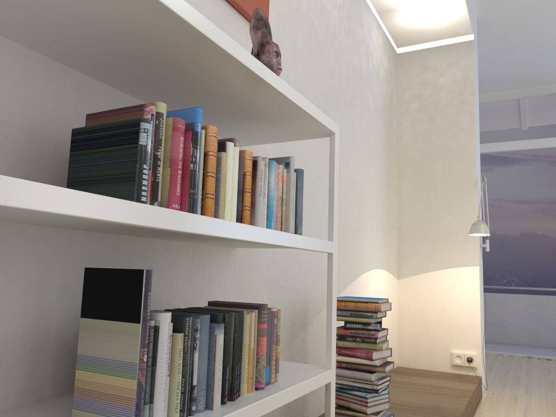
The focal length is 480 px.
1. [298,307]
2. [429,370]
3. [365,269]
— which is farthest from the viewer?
[429,370]

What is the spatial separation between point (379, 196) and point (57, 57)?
3.15 metres

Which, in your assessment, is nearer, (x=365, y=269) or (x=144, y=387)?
(x=144, y=387)

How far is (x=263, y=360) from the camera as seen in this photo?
4.65 ft

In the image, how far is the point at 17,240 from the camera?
118 cm

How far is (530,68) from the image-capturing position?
596cm

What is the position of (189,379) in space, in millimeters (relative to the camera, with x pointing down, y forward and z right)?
(401, 1128, -208)

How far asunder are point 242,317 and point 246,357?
11 centimetres

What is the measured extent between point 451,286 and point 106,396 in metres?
3.78

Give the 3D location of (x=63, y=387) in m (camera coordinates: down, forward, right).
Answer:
(0.48, 1.28, -0.57)

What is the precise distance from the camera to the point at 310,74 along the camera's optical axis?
2.83 metres

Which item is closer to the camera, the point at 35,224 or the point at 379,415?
the point at 35,224

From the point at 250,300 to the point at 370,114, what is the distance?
90.1 inches

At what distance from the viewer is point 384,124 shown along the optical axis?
4.26 meters

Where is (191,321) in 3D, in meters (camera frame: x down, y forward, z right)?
(0.27, 1.14, -0.21)

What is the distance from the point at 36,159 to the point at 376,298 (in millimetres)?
1753

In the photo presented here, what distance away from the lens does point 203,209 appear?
1200 millimetres

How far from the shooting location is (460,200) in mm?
4339

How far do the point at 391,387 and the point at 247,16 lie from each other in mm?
2757

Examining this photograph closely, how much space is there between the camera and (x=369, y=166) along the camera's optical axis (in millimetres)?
3822

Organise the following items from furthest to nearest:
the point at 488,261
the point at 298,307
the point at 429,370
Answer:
the point at 488,261
the point at 429,370
the point at 298,307

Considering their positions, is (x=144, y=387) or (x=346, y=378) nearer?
(x=144, y=387)

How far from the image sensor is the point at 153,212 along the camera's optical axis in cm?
95
